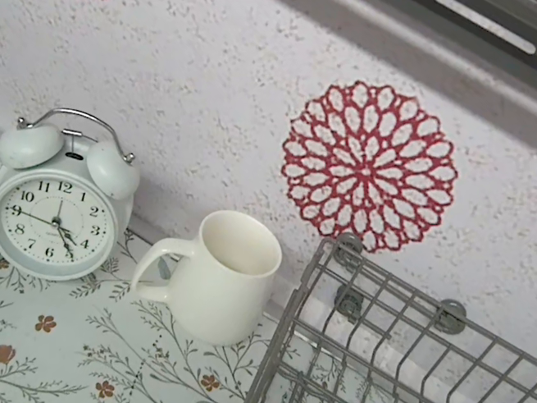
the mug seen at [215, 293] aperture needed (centimetres): 10.4
the mug seen at [215, 293] / the round white alarm clock seen at [67, 177] distance (centimetres): 15.4
